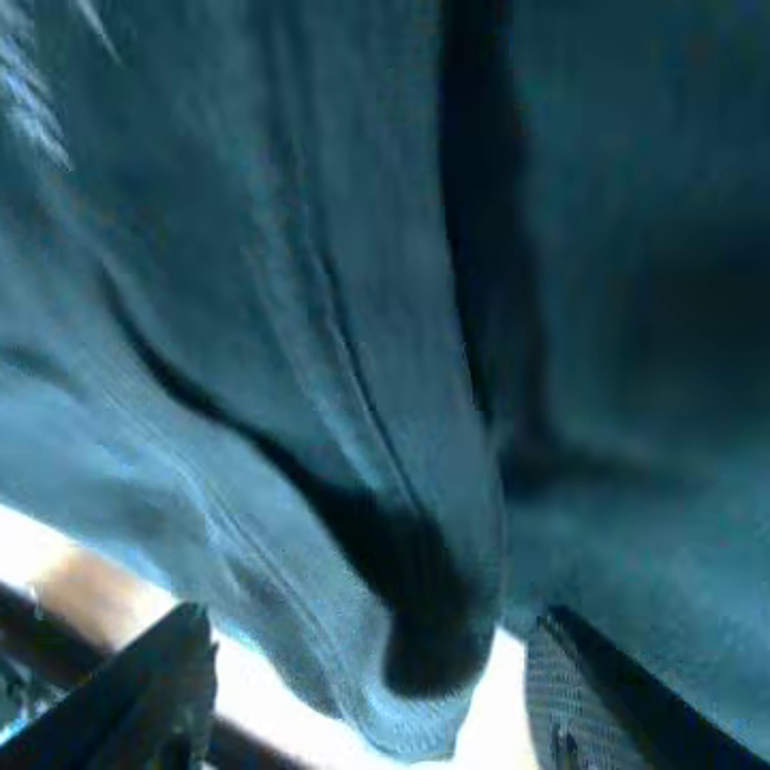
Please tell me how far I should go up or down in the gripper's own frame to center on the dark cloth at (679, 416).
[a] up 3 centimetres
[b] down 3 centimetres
a

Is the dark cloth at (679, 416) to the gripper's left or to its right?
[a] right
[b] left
a

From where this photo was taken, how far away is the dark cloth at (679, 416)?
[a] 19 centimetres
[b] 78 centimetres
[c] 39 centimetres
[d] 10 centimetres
d

